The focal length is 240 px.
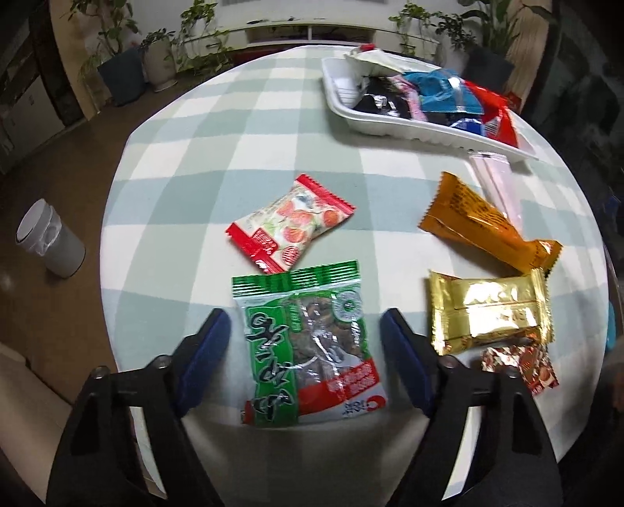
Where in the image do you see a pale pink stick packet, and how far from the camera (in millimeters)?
(497, 183), 165 millimeters

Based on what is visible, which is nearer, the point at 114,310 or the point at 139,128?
the point at 114,310

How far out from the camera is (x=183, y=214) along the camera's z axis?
0.527ft

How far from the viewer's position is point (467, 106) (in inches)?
7.51

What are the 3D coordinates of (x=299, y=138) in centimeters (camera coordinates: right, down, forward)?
(-0.5, -10.2, 20.3)

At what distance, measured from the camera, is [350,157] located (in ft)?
0.621

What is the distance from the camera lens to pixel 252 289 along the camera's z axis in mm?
117

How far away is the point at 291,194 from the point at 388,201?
70 millimetres

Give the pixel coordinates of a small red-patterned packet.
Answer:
(521,367)

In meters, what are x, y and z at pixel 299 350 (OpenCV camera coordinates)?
(-0.003, 0.045, 0.104)

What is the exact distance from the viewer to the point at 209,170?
0.605 feet

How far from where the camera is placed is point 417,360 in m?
0.075

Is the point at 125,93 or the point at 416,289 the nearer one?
the point at 416,289

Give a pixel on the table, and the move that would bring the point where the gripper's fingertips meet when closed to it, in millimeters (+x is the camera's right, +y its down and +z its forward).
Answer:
(218, 156), offset (-76, -118, 63)

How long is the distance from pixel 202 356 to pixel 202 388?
0.043ft

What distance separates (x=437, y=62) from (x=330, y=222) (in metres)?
2.160

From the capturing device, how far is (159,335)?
0.381 feet

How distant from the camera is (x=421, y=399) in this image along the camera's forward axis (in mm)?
64

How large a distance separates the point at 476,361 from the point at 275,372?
0.116 m

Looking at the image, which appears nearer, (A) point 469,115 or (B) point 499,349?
(B) point 499,349
